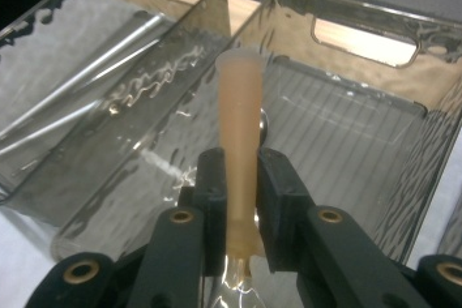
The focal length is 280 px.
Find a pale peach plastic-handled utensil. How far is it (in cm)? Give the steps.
Location: (239, 125)
Endpoints: (240, 48), (240, 259)
Size in the image = 259 - 48 = 211 px
True size ≈ 7.0 cm
Distance = focal length × true size / size in the image = 280 × 7.0 / 211 = 9.3 cm
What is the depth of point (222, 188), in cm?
7.5
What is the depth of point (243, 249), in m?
0.085
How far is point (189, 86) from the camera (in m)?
0.195
